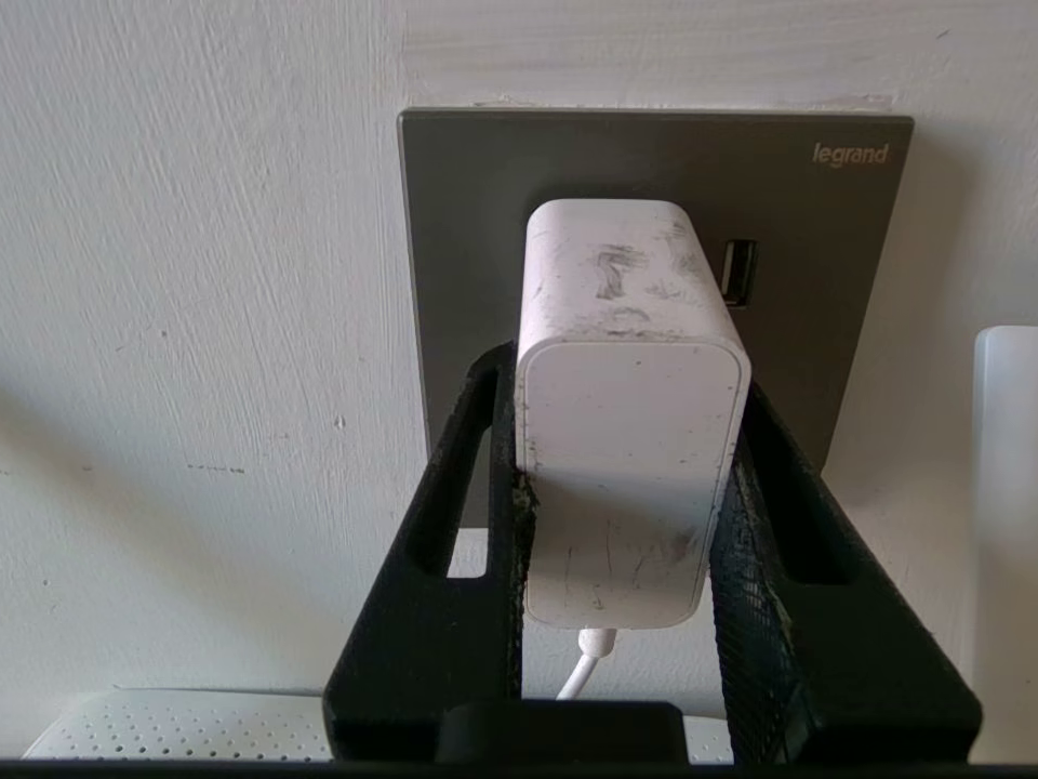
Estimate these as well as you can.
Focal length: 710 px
> To slide the dark grey wall socket to the horizontal centre of the photo, which way should it move, right or left?
left
> To crop the dark grey wall socket out of the photo while keeping the white adapter, which edge should you trim from: top or bottom?
top
> In standard image coordinates, where y grows downward, which of the white adapter or the dark grey wall socket has the larger y value?
the white adapter
